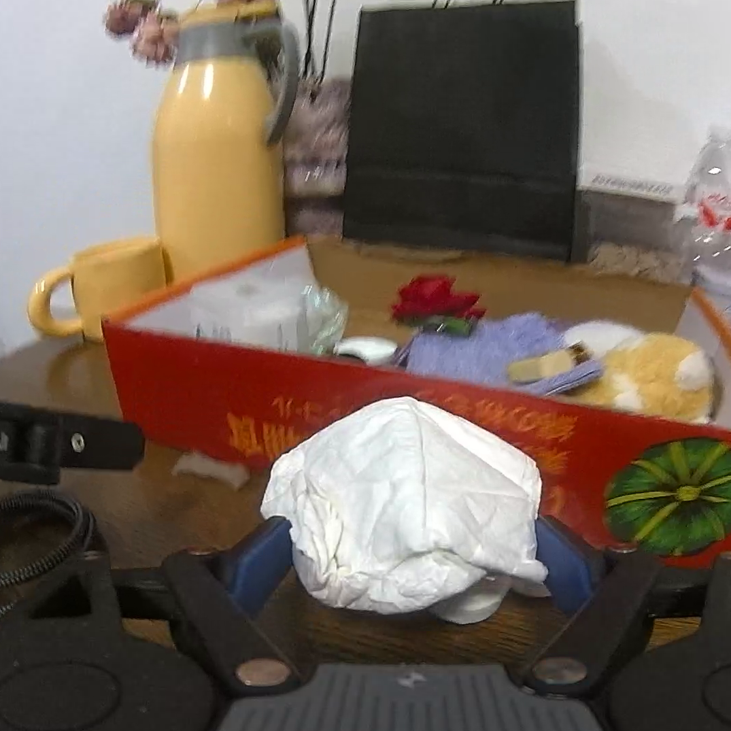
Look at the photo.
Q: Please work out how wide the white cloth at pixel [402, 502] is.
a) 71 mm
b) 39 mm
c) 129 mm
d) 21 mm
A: a
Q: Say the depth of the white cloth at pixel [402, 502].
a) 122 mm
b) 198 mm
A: a
